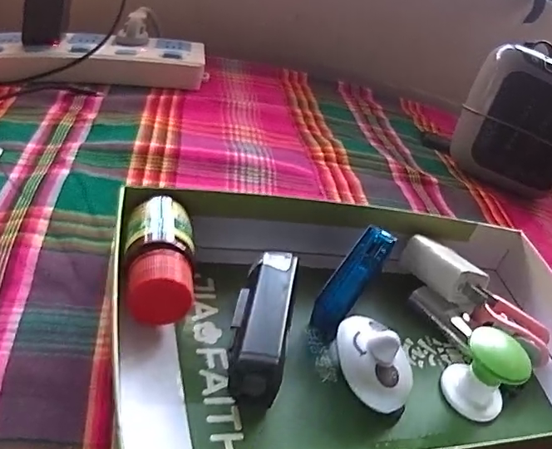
Q: Is the point at <494, 395> nearer the camera than the point at <277, 249>, or is it the reverse?
A: Should be the point at <494, 395>.
Q: Tell which is farther away: the point at <388, 56> or the point at <355, 350>.
A: That would be the point at <388, 56>.
Q: Is the point at <508, 30> or the point at <197, 51> the nearer one?
A: That would be the point at <197, 51>.
